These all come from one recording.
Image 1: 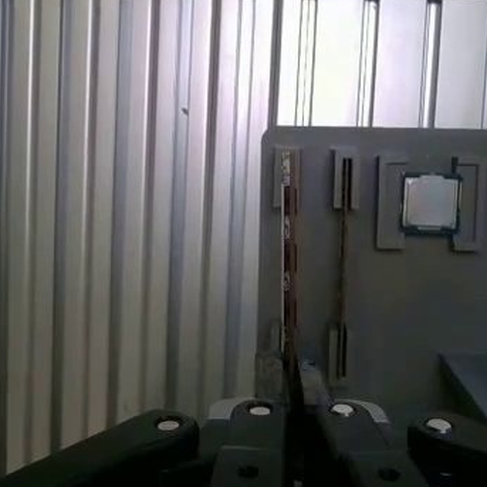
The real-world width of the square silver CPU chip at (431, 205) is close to 1.3 inches.
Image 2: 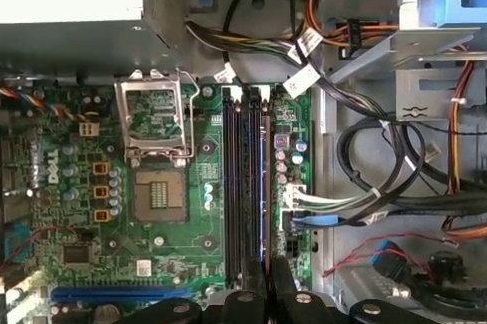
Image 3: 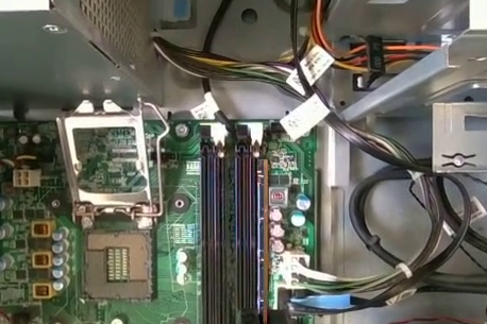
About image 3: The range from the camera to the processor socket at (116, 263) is 9.9 inches.
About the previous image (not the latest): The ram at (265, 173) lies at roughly 11.8 inches from the camera.
